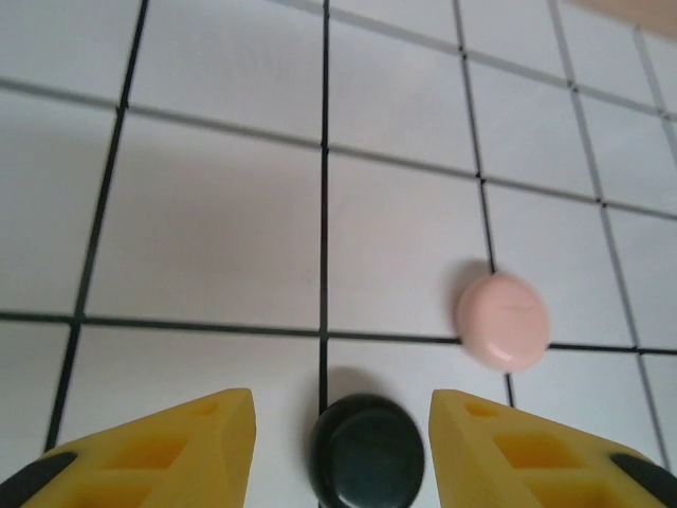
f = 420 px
[request] Is the surface at column 378, row 120 in excess of 14 centimeters from the lens? Reply YES or NO.
[reply] YES
[request] How much is the distance from the surface at column 56, row 267 to the surface at column 554, row 282? A rough figure will do.
[reply] 26 centimeters
[request] please estimate depth for the surface at column 554, row 282
A rough figure will do.
[reply] 25 centimeters
[request] distance camera the surface at column 56, row 267
A rough figure will do.
[reply] 16 centimeters
[request] Tell me the distance from the camera to the surface at column 513, row 395. A rough figure will do.
[reply] 21 centimeters
